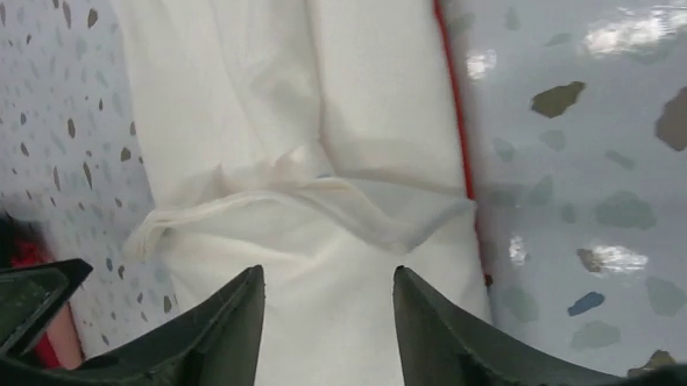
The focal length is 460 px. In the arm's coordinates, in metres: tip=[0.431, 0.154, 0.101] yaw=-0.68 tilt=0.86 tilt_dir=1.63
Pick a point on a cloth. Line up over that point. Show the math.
Cloth: pixel (290, 79)
Where the gripper would land: (406, 239)
Error right in the image ~ -0.081 m
Error up in the image ~ 0.064 m
Image right, in the arm's axes = (cos(yaw), sin(yaw)) = (cos(-0.68), sin(-0.68)) = (0.778, -0.629)
Image up, in the arm's axes = (-sin(yaw), cos(yaw)) = (0.629, 0.778)
Move = error right * image right + error up * image up = -0.081 * (0.778, -0.629) + 0.064 * (0.629, 0.778) = (-0.023, 0.101) m
New position = tip + move = (0.431, 0.154) + (-0.023, 0.101) = (0.408, 0.255) m
Length of the move = sqrt((-0.023)**2 + 0.101**2) = 0.104 m
Lined up already (within 0.02 m)? 0.104 >= 0.02, so no
